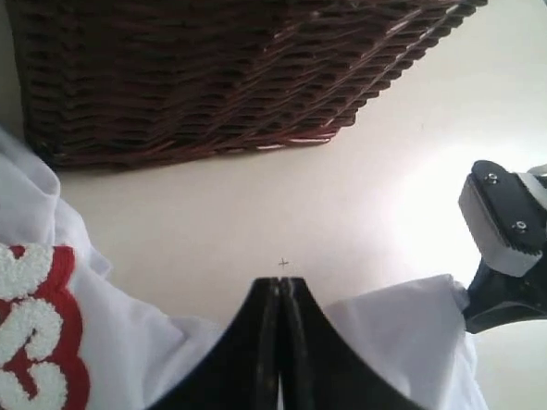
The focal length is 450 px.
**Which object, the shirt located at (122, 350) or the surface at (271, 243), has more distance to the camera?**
The surface at (271, 243) is further away.

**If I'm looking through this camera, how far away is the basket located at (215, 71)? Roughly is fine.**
The depth is 241 millimeters.

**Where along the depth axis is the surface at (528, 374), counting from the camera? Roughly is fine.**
Roughly 446 millimeters from the viewpoint.

